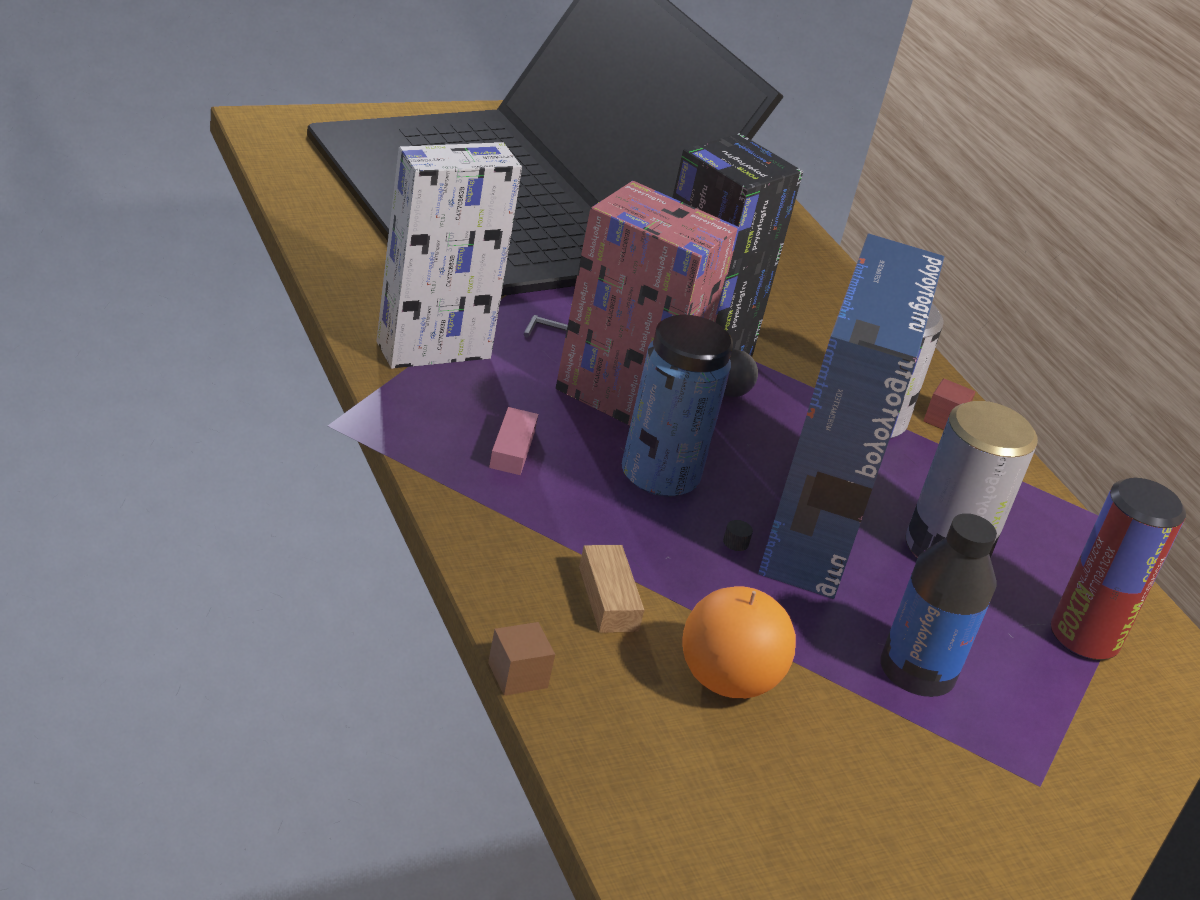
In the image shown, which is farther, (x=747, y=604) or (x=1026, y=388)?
(x=1026, y=388)

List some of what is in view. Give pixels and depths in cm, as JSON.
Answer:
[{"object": "block", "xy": [521, 658], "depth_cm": 107.3}, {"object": "box", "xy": [851, 414], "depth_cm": 113.4}]

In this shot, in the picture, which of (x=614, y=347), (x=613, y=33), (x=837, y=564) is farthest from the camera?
(x=613, y=33)

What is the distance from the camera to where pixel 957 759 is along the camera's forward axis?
111.3cm

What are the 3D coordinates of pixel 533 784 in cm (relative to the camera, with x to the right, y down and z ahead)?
(-4.1, 20.8, 104.5)

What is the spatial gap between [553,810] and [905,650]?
28.0 cm

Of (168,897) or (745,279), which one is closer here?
(745,279)

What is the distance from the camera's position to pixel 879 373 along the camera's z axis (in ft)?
3.645

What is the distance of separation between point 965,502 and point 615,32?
26.41 inches

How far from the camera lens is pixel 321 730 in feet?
7.040

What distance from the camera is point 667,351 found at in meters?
1.213

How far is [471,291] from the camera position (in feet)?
4.404

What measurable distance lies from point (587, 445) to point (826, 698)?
30.0cm

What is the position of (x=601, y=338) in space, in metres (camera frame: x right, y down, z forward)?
(0.001, -0.088, 1.327)

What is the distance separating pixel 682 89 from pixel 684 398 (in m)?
0.457

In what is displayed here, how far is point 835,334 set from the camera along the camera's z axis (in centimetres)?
110.8

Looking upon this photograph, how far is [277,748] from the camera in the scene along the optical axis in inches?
83.03

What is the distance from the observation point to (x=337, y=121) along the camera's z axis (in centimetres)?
166.1
